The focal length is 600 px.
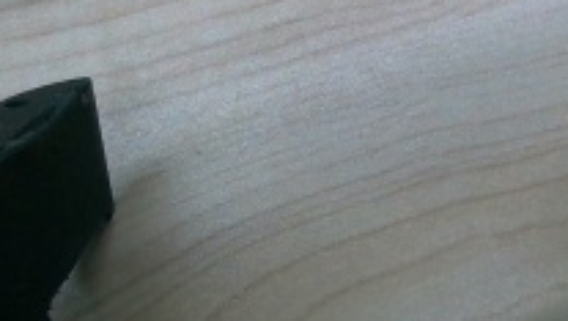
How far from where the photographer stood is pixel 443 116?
102 mm

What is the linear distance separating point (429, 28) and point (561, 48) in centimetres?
2.5

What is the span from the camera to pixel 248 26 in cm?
11.1

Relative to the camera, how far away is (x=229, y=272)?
0.098 metres

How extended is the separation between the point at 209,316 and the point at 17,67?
5.7 centimetres

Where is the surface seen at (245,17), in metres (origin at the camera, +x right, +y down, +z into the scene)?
(-0.007, -0.027, 0.111)

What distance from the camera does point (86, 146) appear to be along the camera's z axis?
8.4 cm

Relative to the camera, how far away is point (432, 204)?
0.320ft

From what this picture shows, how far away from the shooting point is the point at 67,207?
78 millimetres

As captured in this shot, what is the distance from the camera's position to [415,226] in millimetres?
97

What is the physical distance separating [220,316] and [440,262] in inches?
1.40

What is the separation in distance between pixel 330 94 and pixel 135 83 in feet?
0.114

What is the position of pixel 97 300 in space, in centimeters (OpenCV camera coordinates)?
(-2.9, 2.2, 9.8)

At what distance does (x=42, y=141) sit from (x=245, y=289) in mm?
39

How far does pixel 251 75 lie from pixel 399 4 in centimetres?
3.1

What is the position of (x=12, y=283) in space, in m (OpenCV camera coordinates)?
(-0.029, 0.013, 0.069)

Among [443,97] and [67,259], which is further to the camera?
[443,97]

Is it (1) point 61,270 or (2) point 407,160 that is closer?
(1) point 61,270

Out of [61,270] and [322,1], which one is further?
[322,1]

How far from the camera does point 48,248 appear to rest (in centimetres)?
7.5

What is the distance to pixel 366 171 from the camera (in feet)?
0.329
